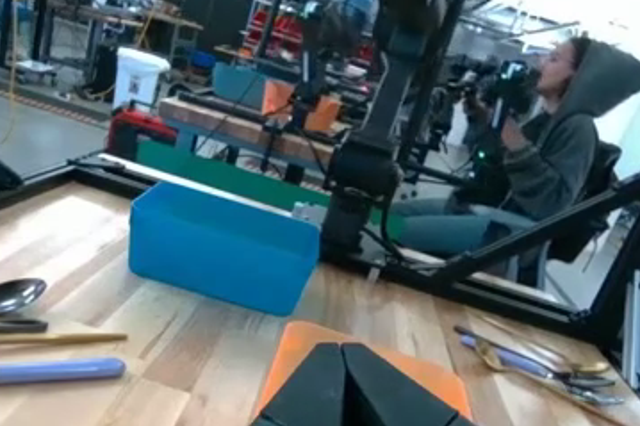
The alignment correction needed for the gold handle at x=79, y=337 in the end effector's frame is 169 mm left and 139 mm down.
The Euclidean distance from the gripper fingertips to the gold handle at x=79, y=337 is 363 mm.
